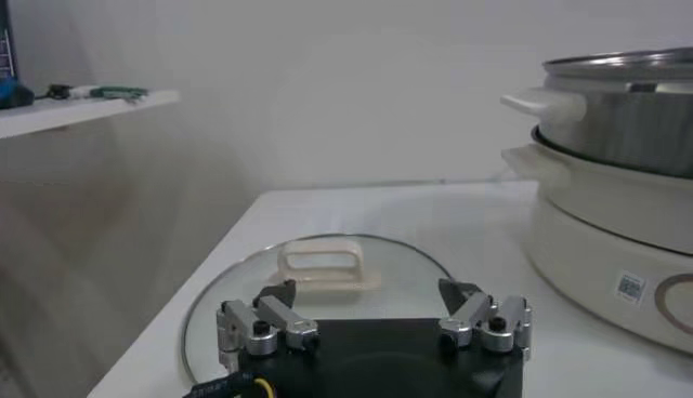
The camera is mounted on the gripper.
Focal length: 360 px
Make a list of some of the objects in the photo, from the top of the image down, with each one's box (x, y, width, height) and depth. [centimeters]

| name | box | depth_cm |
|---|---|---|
| stainless steel steamer pot | [501, 48, 192, 130] | 25.5 |
| glass pot lid | [544, 48, 149, 32] | 23.4 |
| white shelf | [0, 91, 180, 47] | 34.6 |
| white electric cooker | [502, 133, 191, 220] | 28.7 |
| glass pot lid | [181, 234, 271, 149] | 36.3 |

